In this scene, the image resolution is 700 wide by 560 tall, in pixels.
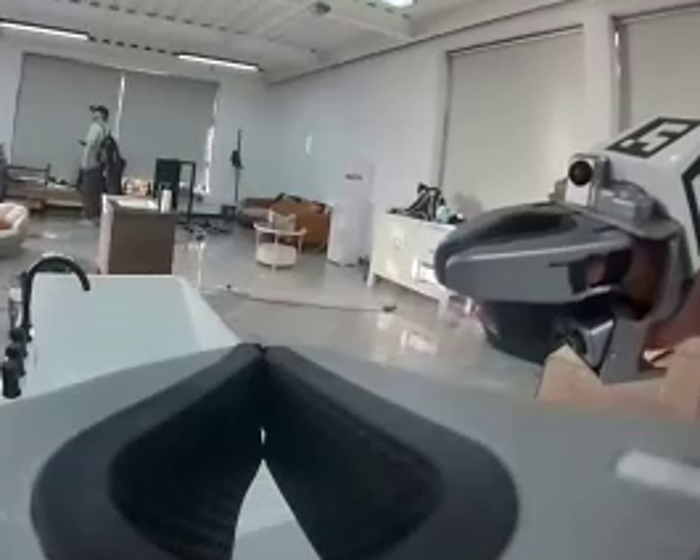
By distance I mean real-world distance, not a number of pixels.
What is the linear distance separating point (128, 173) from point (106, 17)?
2428mm

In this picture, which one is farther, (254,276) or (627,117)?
(254,276)

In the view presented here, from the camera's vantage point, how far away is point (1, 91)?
388.4cm

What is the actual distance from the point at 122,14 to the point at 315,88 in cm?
317.2

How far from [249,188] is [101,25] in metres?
3.485

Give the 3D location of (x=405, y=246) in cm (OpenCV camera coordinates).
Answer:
(54.7, -31.1, 401.2)

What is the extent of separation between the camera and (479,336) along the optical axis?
342.9cm

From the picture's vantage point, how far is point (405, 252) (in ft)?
13.209

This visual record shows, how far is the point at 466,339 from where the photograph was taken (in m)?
3.383

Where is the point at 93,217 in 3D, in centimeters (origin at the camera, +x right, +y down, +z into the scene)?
(-365.5, -72.2, 496.8)

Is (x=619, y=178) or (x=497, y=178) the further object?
(x=497, y=178)

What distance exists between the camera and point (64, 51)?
4069 mm

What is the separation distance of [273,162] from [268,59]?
5.995 ft

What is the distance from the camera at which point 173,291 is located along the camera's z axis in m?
1.904

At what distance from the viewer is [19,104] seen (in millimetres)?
4079

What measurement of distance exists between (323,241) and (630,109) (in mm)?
4071

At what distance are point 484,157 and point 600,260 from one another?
411.1cm

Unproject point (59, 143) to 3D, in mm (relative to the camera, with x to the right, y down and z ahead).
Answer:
(-4252, -1794, 4622)

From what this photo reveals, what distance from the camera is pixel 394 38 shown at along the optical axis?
163.69 inches

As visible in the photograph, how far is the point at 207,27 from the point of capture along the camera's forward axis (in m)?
4.207

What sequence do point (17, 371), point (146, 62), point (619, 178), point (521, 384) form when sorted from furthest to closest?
1. point (146, 62)
2. point (521, 384)
3. point (17, 371)
4. point (619, 178)

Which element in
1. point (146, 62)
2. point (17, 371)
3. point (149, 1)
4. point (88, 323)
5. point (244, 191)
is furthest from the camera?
point (244, 191)

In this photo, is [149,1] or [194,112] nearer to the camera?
[149,1]
